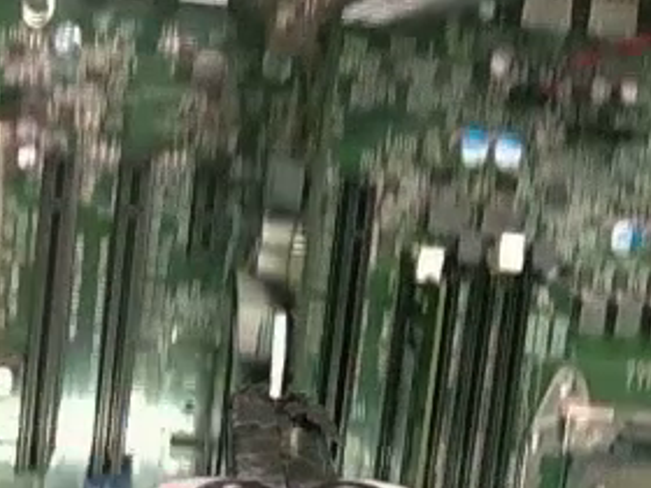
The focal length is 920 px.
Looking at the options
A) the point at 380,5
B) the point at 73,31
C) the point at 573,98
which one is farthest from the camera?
the point at 573,98

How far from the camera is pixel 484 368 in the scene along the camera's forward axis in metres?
0.270

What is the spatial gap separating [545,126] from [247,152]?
0.275ft

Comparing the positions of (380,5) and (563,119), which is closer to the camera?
(380,5)

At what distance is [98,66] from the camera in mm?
243

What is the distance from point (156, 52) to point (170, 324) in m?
0.076

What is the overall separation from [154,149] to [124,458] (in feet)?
0.287

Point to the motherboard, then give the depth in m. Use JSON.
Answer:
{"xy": [463, 247], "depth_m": 0.248}

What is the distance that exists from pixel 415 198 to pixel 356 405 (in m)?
0.061

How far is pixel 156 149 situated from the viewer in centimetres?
24.9

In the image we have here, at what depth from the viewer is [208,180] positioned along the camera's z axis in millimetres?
251

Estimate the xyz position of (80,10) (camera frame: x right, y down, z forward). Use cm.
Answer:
(-6.7, -6.4, 24.0)

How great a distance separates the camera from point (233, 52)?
0.248 m

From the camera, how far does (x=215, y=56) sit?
0.810ft

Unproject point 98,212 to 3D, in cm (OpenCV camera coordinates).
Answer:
(-6.3, -0.9, 24.9)

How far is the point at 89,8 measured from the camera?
0.788 ft

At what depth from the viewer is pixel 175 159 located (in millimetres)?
250

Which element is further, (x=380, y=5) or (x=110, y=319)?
(x=110, y=319)
